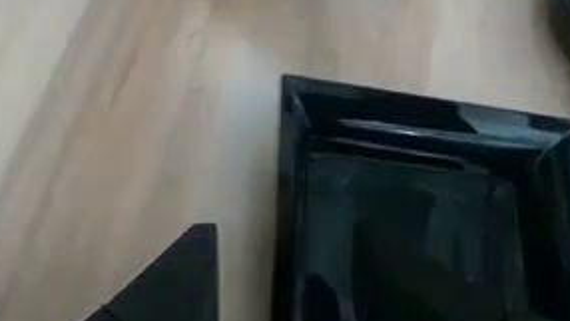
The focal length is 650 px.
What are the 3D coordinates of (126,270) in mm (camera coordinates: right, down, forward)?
(-28, 19, 114)

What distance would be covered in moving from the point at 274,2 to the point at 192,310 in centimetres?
9.2

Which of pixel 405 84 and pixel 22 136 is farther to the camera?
pixel 405 84

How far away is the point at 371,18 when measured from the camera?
6.04 inches

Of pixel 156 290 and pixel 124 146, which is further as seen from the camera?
pixel 124 146

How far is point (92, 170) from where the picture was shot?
12.1cm

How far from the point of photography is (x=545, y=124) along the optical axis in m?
0.133

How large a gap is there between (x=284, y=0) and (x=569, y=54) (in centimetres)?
7.0

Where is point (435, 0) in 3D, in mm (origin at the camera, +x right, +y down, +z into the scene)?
(36, -39, 160)

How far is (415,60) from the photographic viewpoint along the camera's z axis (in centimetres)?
15.1

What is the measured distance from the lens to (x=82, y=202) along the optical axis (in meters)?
0.118

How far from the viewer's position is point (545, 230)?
12.9 cm

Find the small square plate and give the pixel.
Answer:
[433, 262]

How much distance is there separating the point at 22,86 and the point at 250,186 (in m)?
0.049

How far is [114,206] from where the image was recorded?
4.68 inches

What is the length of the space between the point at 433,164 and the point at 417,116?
0.43 inches

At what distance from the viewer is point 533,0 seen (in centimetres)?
16.8

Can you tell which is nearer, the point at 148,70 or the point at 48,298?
the point at 48,298
